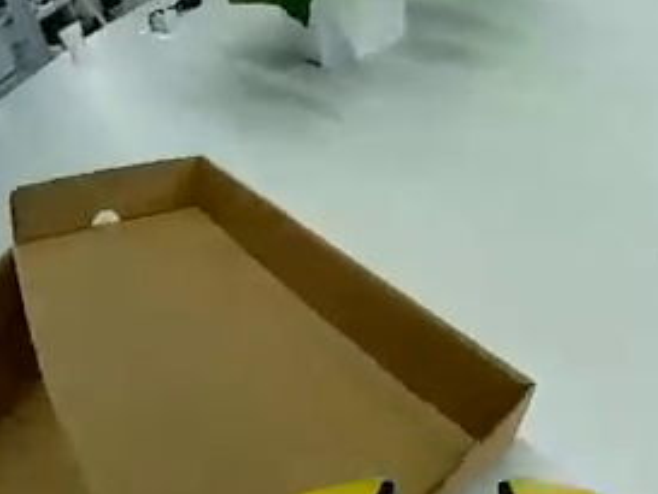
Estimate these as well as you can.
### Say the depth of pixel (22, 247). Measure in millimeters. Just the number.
304

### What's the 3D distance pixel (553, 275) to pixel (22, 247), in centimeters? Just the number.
33.9

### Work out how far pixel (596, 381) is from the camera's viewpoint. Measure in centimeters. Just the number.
21.1

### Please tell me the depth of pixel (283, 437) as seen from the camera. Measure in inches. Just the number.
7.8

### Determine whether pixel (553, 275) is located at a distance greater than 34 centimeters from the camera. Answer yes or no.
No.

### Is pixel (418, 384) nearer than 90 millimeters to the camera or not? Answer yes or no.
No.

